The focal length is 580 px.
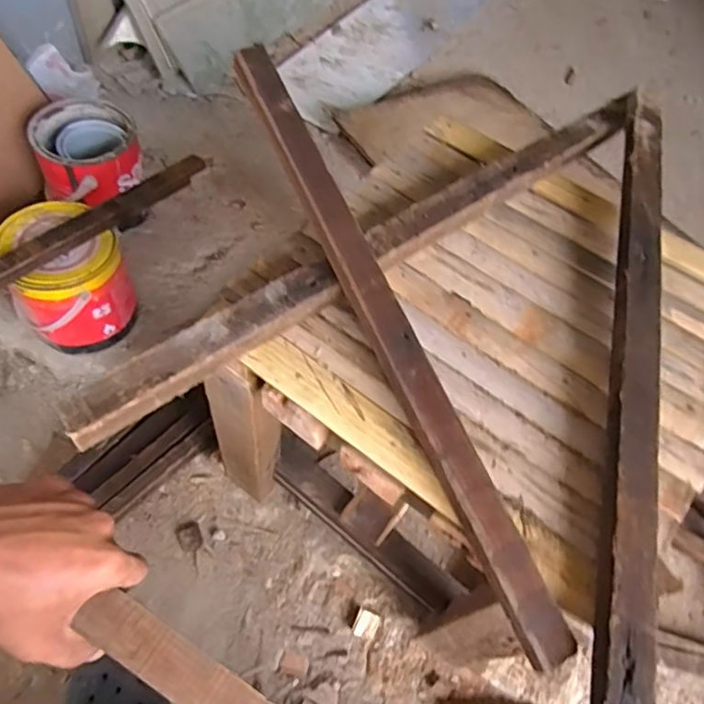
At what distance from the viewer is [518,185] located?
554mm

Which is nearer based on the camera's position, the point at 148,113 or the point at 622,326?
the point at 622,326

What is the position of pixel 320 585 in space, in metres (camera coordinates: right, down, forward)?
(-0.042, 0.309, 0.764)

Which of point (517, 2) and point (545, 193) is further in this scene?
point (517, 2)

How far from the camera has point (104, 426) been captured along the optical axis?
0.384 m

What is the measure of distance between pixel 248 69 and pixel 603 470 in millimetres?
446

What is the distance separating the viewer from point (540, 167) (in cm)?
55.7

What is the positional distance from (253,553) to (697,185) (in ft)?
3.900

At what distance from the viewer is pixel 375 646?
0.732 meters

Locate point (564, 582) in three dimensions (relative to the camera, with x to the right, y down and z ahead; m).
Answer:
(0.141, 0.152, 0.379)

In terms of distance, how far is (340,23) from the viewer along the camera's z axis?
1413 millimetres

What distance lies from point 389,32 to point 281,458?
1.167m

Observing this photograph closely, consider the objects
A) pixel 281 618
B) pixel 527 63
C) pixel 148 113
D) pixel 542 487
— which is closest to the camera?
pixel 542 487

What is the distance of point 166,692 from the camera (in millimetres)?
348

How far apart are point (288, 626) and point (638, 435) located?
1.717 feet

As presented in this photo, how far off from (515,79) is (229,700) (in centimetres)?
140.9

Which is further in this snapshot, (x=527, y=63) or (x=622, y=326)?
(x=527, y=63)

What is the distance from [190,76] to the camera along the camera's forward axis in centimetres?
118.9

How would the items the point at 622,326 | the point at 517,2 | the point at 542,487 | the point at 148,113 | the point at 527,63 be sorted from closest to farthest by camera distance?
the point at 542,487, the point at 622,326, the point at 148,113, the point at 527,63, the point at 517,2

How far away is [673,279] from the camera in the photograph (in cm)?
53.4

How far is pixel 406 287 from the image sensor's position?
0.497 m

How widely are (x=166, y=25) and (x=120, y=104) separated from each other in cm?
18.1

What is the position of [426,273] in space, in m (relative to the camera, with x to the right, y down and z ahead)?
(0.065, -0.069, 0.507)
